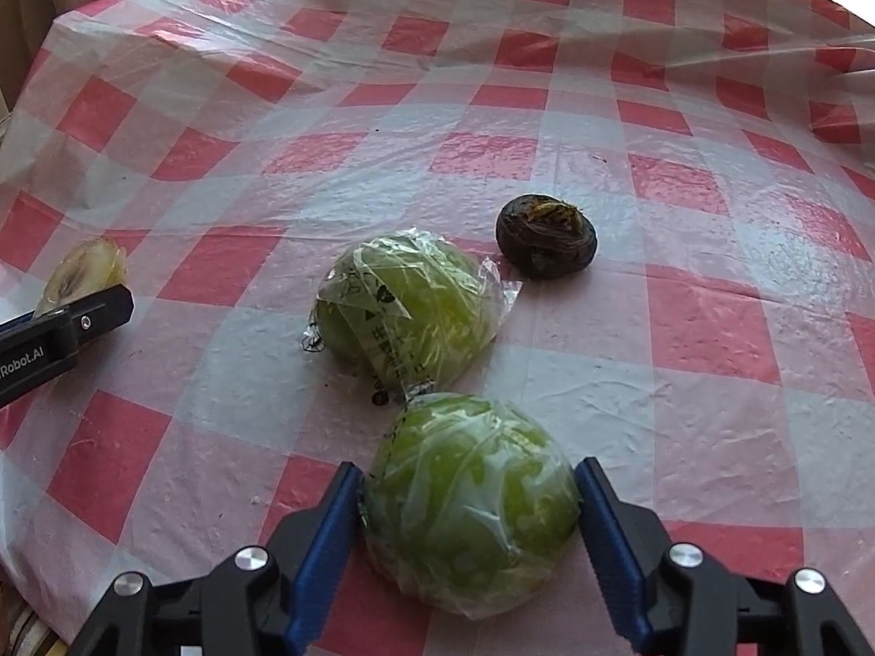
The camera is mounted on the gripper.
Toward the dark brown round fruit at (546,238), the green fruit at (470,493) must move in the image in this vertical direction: up.
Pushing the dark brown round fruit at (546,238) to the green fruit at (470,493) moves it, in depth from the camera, closer
